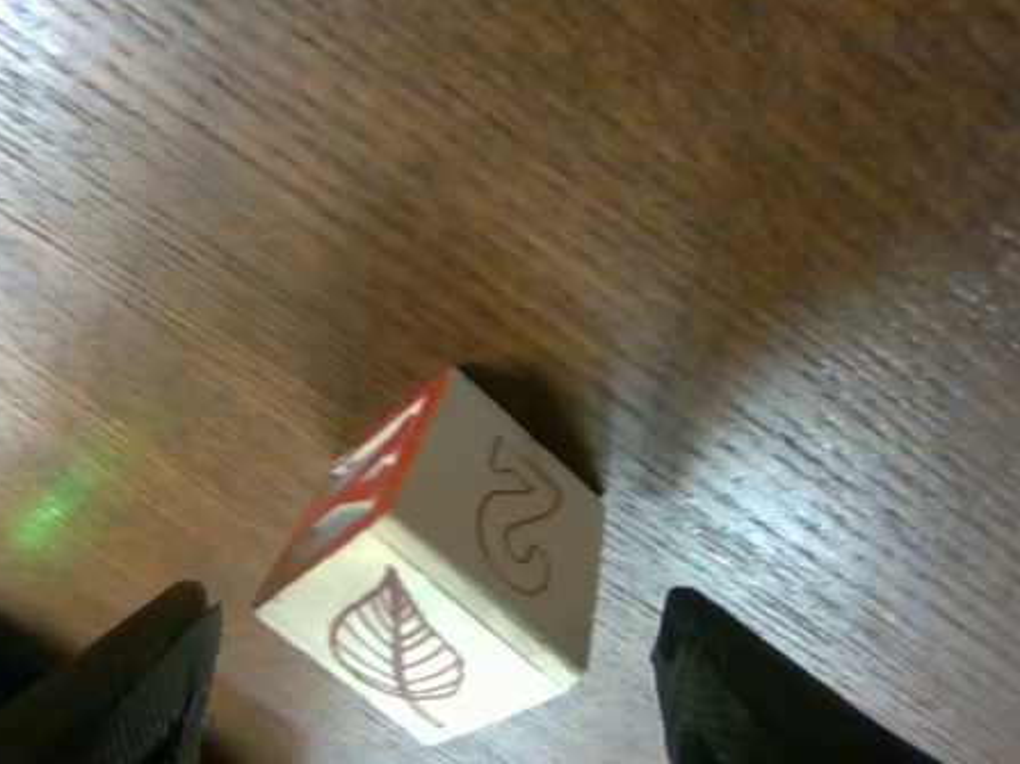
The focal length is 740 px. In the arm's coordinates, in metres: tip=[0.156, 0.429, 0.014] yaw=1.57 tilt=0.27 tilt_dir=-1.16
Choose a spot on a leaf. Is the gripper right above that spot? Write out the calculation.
Leaf: at (395, 653)
Spot straight below the gripper: (430, 622)
Error right in the picture ≈ -0.002 m
Error up in the picture ≈ 0.005 m (as if seen from straight overhead; perspective puts the point's pixel below the landing spot)
Picture right, in the arm's axes = (cos(yaw), sin(yaw)) = (cos(1.57), sin(1.57)) = (0.001, 1.000)
Picture up, in the arm's axes = (-sin(yaw), cos(yaw)) = (-1.000, 0.001)
Move = error right × picture right + error up × picture up = -0.002 × (0.001, 1.000) + 0.005 × (-1.000, 0.001) = (-0.005, -0.002) m
Goal = tip + move = (0.156, 0.429) + (-0.005, -0.002) = (0.151, 0.427) m
Distance to move = √((-0.005)² + (-0.002)²) = 0.005 m
Lined up (within 0.02 m)? 0.005 < 0.02, so yes
